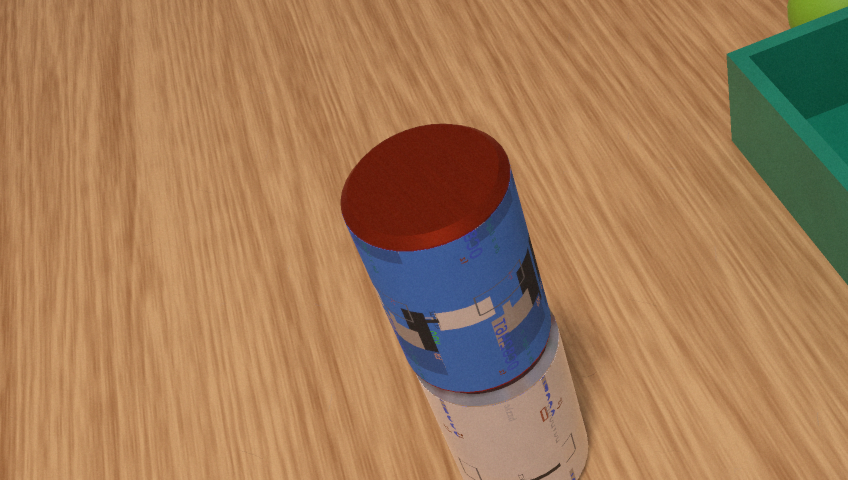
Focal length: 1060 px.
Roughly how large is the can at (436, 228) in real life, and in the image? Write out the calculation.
Actual size ≈ 12.5 cm
Edges: (409, 129), (481, 391)
Apparent size = √((481 - 409)² + (391 - 129)²) = 272 px
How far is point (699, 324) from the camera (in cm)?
62.5
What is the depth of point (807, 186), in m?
0.619
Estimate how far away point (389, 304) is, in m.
0.464
